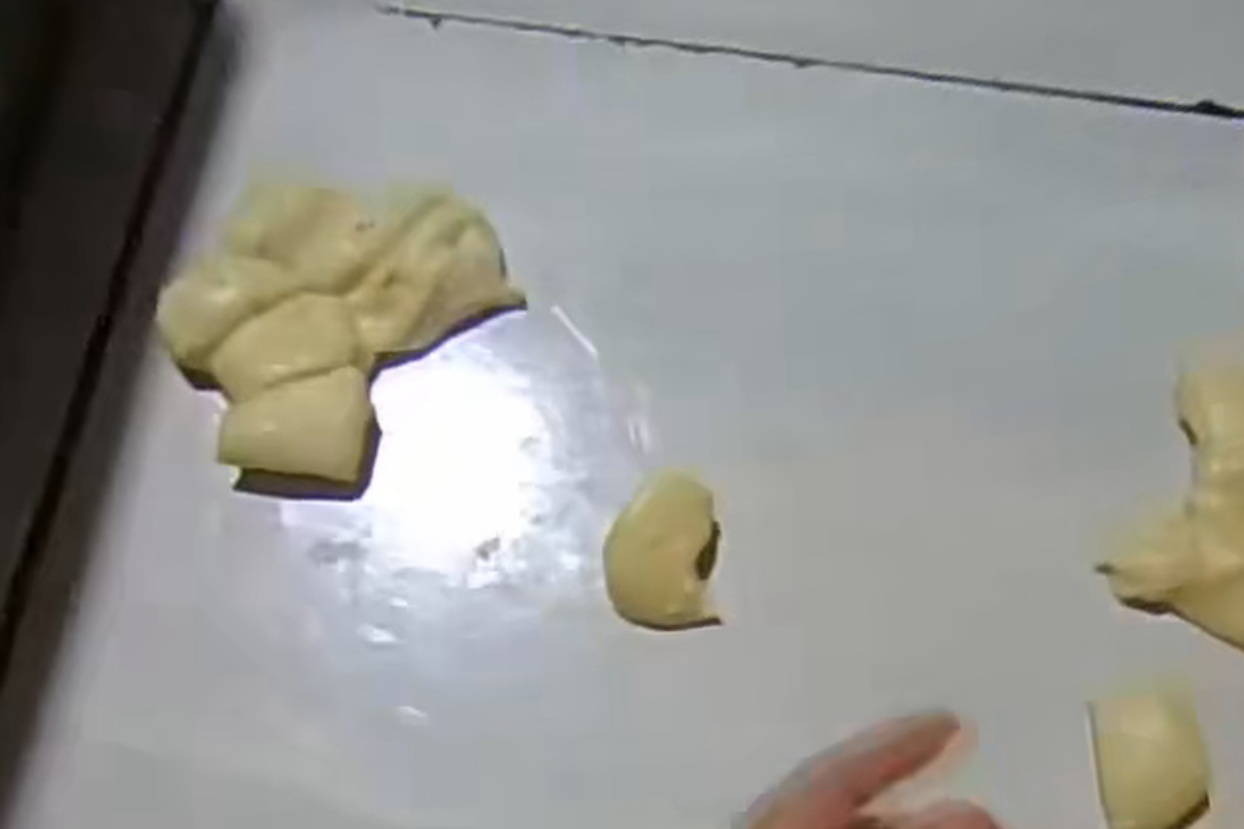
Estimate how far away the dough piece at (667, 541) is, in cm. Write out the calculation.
Edges: (666, 469), (664, 631)
Physical size: about 5.2 cm
Size in the image = sqrt((666 - 664)^2 + (631 - 469)^2) = 162 px
Focal length: about 1260 px
Depth = focal length * physical size / size in the image = 1260 * 5.2 / 162 = 40.4 cm
